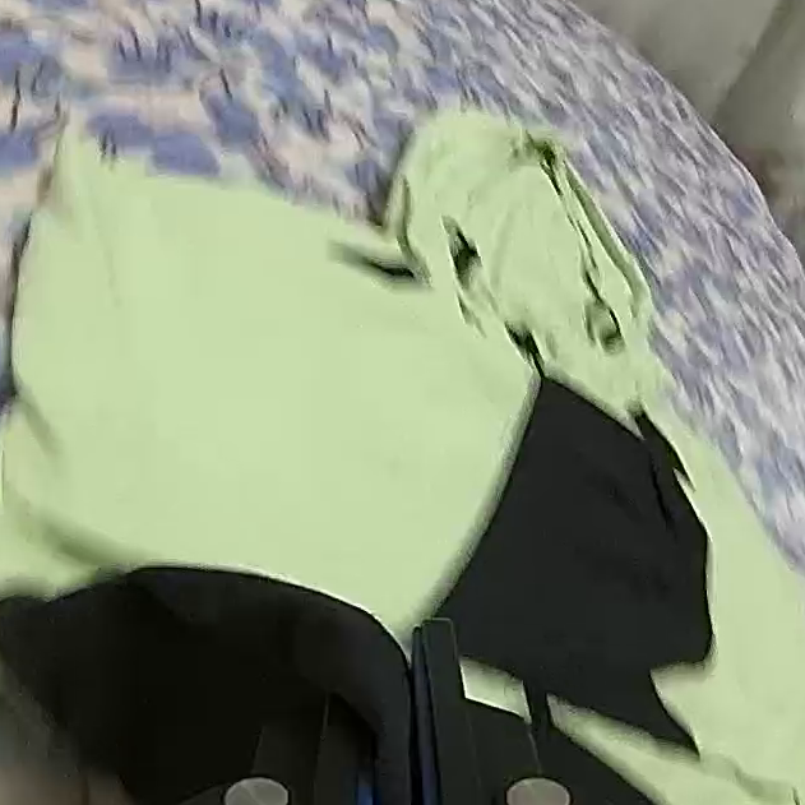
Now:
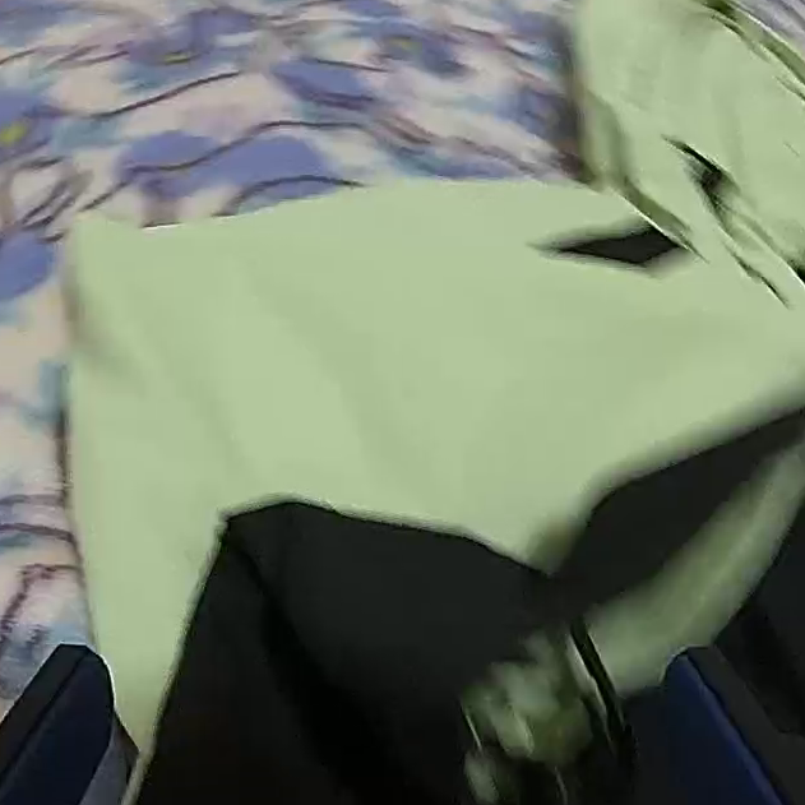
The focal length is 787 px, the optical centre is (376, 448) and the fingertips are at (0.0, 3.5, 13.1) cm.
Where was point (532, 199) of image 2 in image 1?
[337, 225]
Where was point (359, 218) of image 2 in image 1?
[224, 202]
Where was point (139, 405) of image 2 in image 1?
[75, 245]
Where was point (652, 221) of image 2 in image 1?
[407, 260]
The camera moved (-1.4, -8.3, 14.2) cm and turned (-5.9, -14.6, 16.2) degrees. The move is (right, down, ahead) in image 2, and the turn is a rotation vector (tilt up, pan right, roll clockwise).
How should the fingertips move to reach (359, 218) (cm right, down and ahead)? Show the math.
In image 1: (224, 202)
Lens distortion: too large to triangulate
Depth: about 25.4 cm
Right of the camera: about -0.6 cm
Down from the camera: about -7.6 cm
From the fingertips = (right, down, depth) - fingertips = (-0.6, -7.6, 25.4) - (0.0, 3.5, 13.1) = (-0.6, -11.1, 12.3) cm
If I closed now, would that point be between the fingertips? no
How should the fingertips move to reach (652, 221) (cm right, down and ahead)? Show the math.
In image 1: (407, 260)
Lens distortion: too large to triangulate
Depth: about 28.6 cm
Right of the camera: about 10.8 cm
Down from the camera: about -8.9 cm
From the fingertips = (right, down, depth) - fingertips = (10.8, -8.9, 28.6) - (0.0, 3.5, 13.1) = (10.8, -12.4, 15.5) cm
If I closed now, would that point be between the fingertips? no
